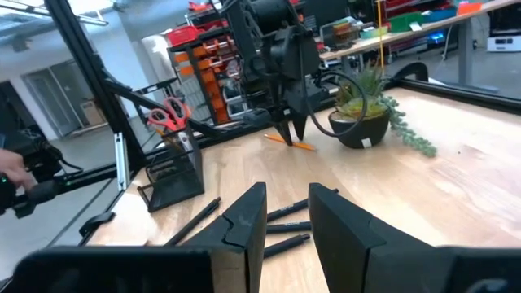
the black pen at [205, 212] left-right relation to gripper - Left
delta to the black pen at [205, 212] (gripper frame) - Left by 9.7 cm; down by 17.8 cm; forward by 24.6 cm
